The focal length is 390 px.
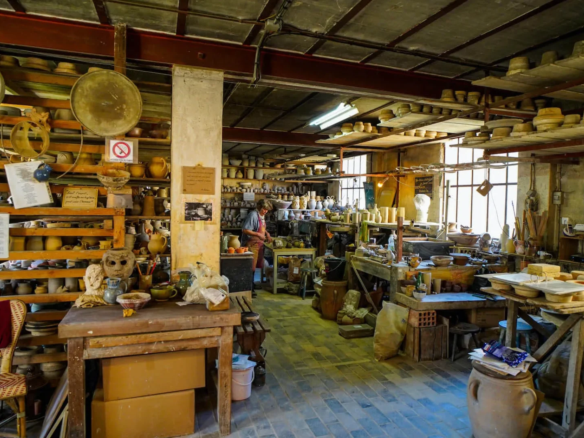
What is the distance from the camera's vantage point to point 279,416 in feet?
11.5

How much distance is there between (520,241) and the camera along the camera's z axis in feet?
19.0

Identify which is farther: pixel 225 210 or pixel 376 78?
pixel 225 210

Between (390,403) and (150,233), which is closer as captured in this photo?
(390,403)

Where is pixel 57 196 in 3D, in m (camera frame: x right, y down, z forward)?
(-2.34, -0.22, 4.03)

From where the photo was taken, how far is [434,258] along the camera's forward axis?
17.9ft

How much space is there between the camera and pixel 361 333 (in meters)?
5.65

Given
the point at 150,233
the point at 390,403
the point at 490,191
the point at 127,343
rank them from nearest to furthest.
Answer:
the point at 127,343 < the point at 390,403 < the point at 150,233 < the point at 490,191

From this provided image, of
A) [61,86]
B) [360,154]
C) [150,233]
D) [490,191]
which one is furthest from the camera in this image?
[360,154]

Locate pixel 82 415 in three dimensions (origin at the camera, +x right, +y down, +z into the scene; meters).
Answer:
(-1.54, 1.45, 2.97)

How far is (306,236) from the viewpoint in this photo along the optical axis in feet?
37.3

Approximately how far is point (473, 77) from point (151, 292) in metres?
4.47

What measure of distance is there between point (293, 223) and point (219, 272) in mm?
7806

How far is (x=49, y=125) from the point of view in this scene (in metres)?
3.65

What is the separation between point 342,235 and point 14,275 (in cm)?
715

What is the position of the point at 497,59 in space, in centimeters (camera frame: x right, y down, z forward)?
(226, -175, 419)

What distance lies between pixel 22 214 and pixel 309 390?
315cm

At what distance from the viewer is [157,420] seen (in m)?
3.15

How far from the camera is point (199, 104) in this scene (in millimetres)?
3974

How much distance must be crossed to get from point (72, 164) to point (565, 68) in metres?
4.55

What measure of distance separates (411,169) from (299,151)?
257 inches

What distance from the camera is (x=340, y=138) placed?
652 cm
